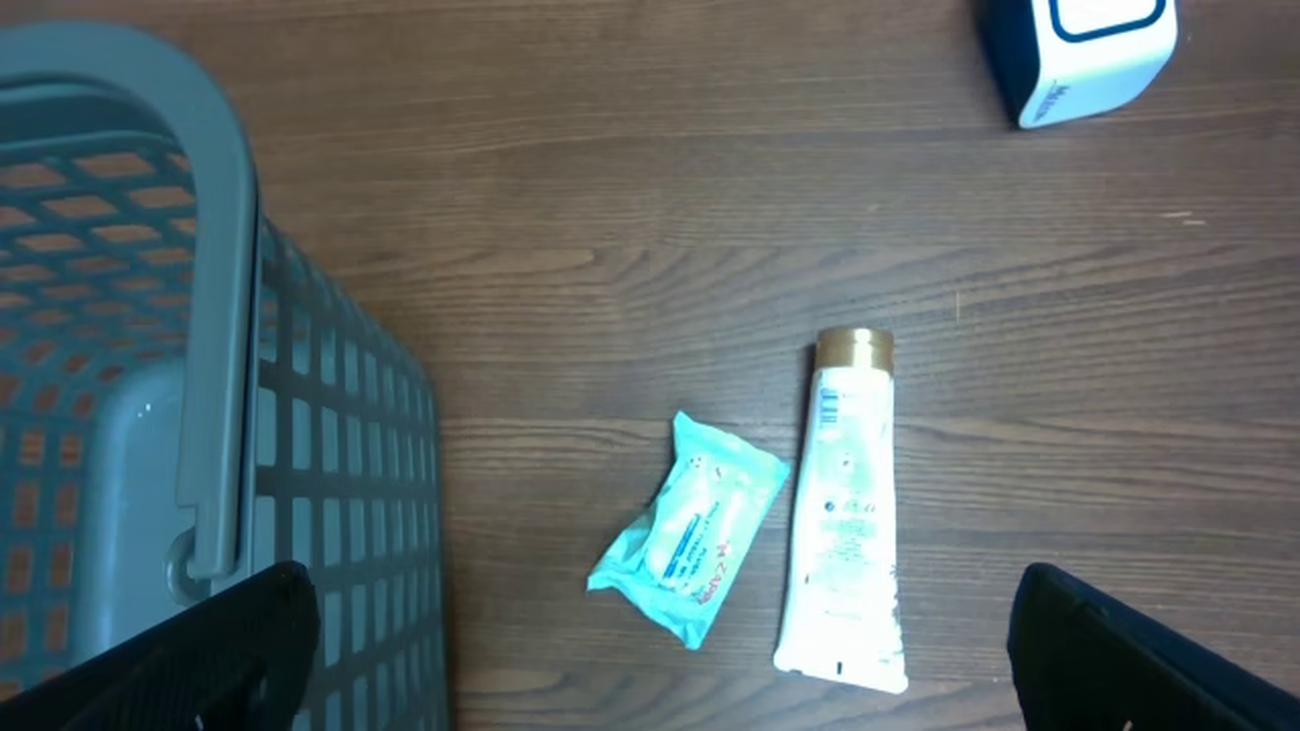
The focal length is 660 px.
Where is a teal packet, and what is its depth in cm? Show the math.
Position in the image: (671, 561)
Edge pixels: (644, 612), (738, 437)
Span in pixels = √((738 - 644)² + (612 - 437)²) = 199 px
Physical span ≈ 12.3 cm
Depth = focal length · physical span / span in pixels = 660 · 12.3 / 199 = 40.8 cm
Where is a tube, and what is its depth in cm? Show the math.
Position in the image: (841, 632)
Edge pixels: (826, 332), (841, 681)
Span in pixels = √((841 - 826)² + (681 - 332)²) = 349 px
Physical span ≈ 21.0 cm
Depth = focal length · physical span / span in pixels = 660 · 21.0 / 349 = 39.7 cm
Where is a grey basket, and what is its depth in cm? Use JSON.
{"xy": [218, 417], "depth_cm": 17.1}
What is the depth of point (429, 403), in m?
0.42
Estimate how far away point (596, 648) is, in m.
0.42
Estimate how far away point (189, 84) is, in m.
0.20
